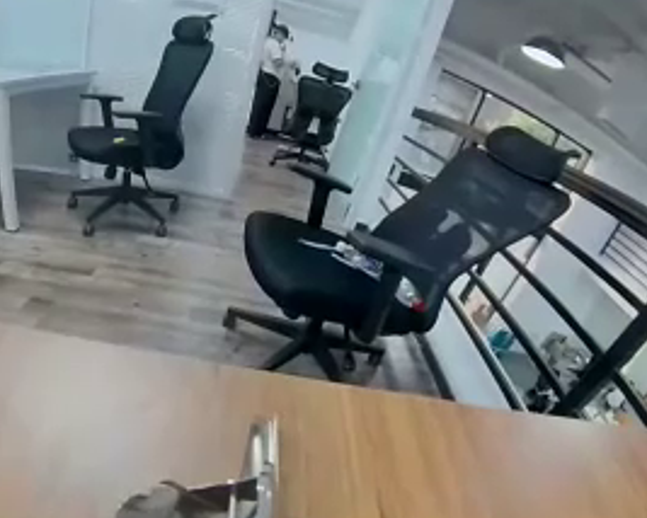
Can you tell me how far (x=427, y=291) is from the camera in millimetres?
1076

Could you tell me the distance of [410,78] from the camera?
2457 mm

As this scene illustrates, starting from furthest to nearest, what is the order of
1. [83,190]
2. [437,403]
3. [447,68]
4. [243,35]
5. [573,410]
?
[447,68], [243,35], [83,190], [573,410], [437,403]

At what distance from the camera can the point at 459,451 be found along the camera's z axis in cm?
20.5

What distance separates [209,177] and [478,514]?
2.66 m

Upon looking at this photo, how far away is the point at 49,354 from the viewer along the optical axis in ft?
0.55

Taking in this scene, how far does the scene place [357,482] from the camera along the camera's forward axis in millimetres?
164

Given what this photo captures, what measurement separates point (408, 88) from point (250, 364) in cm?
215.3

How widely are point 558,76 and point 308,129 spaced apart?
360.4 cm

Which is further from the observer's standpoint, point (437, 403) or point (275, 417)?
point (437, 403)

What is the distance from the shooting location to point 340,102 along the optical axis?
360.1 centimetres

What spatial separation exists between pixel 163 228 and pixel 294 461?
1956mm

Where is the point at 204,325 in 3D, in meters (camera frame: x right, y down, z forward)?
(-0.467, 0.253, 1.362)

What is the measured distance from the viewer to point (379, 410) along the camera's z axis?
0.710 ft

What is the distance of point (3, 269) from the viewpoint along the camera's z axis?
1.25m

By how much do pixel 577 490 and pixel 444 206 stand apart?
1125 mm

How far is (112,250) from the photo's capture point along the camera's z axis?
1626mm

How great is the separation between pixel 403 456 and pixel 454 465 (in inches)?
1.40

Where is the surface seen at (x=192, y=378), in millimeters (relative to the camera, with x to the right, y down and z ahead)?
(-75, 68, 191)

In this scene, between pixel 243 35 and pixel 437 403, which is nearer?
pixel 437 403

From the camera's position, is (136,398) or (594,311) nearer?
(136,398)

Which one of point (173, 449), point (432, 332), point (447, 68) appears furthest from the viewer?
point (447, 68)

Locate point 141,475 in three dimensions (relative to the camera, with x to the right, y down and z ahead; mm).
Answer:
(-81, 95, 129)
